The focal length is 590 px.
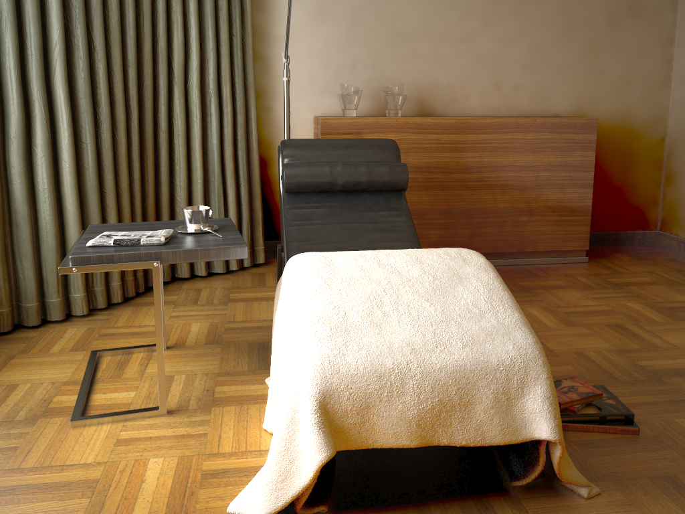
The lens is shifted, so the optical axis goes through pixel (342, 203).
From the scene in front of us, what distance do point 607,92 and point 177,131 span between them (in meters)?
2.82

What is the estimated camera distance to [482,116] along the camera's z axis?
3.89 m

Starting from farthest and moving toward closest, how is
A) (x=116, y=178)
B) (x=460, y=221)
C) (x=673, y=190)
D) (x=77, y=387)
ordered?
(x=673, y=190)
(x=460, y=221)
(x=116, y=178)
(x=77, y=387)

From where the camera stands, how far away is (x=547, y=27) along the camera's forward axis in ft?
12.7

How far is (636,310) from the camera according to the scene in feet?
9.21

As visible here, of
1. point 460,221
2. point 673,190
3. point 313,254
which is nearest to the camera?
point 313,254

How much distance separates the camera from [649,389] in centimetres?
202

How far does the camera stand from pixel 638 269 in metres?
3.54

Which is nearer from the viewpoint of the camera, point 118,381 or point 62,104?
point 118,381

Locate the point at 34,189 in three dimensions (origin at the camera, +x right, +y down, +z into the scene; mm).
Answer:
(-1317, -63, 2527)

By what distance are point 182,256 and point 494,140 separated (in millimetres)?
2229

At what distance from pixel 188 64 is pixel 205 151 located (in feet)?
1.55

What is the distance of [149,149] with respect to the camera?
2985 millimetres

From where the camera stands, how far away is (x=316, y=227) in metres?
2.51

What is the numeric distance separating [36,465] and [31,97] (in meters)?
1.51

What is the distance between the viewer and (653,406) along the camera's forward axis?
190cm

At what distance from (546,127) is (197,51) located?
2043mm

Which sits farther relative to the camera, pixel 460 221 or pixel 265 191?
pixel 265 191

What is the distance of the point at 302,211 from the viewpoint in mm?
2576

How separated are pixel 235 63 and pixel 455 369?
244cm

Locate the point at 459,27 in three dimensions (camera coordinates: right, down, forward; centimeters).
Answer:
(75, -113, 378)

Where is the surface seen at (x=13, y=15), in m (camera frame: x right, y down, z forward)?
(-1.31, -0.75, 2.35)

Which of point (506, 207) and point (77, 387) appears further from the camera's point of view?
point (506, 207)
